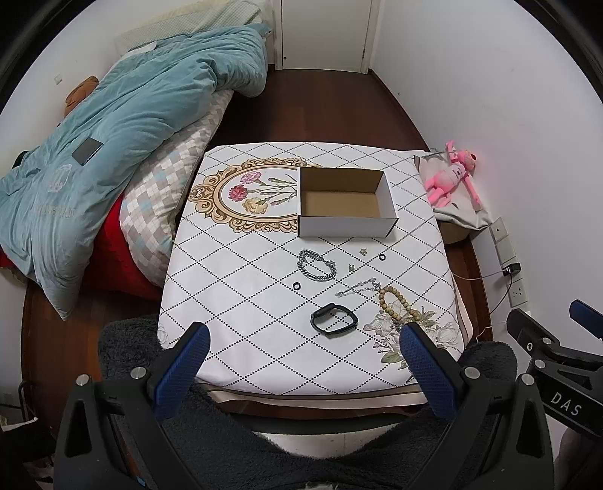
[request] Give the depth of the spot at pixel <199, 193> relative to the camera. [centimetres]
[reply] The depth is 47.1 cm.
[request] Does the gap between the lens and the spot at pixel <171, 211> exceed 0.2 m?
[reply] Yes
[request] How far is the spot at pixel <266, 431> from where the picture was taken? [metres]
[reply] I'd say 0.305 m.
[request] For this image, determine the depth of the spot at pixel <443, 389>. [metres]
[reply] The camera is 0.064 m from the spot at pixel <443, 389>.
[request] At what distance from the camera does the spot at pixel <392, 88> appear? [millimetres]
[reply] The depth is 1381 mm.
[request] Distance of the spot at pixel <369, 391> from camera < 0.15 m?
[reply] No
